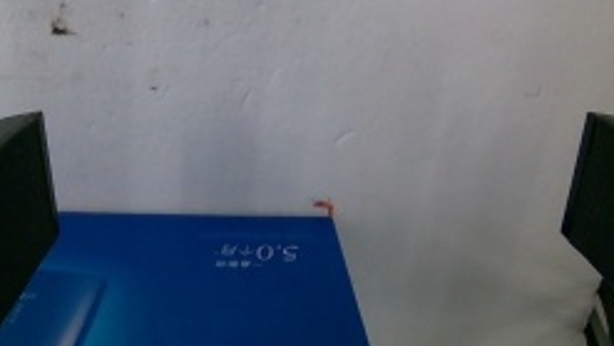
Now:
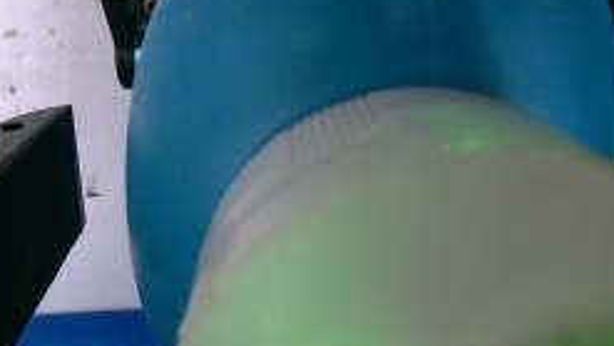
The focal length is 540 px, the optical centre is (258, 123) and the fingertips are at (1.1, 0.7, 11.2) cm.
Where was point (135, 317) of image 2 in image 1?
[115, 221]
